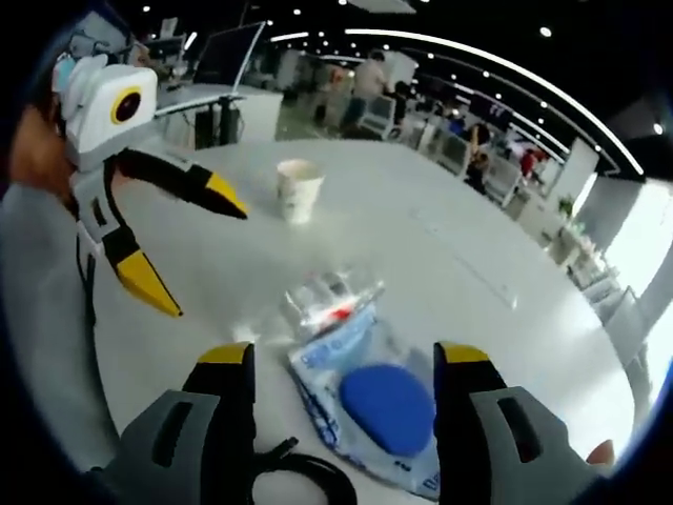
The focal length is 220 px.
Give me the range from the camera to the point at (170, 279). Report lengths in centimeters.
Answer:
20.8cm, roughly.
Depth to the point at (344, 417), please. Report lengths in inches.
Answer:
6.2in, roughly.
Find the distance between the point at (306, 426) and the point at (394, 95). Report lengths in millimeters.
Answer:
3031mm
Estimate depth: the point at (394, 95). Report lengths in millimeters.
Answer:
I'd estimate 2255mm.
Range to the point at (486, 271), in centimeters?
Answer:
The camera is 38.9cm from the point at (486, 271).
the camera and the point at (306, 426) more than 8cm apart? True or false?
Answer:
true
